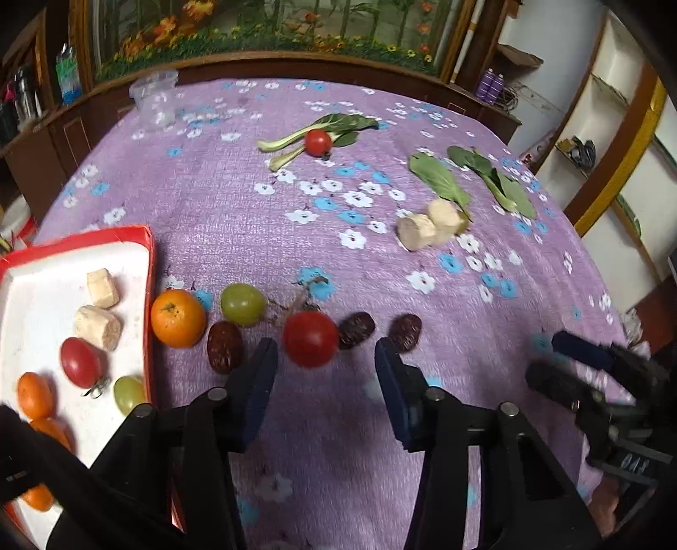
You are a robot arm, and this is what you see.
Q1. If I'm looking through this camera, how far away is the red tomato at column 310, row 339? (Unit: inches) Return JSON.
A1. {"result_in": 5}

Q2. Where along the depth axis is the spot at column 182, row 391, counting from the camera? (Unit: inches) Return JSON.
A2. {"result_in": 5}

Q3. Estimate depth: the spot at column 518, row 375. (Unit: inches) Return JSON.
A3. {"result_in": 6}

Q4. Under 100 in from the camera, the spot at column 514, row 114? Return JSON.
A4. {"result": true}

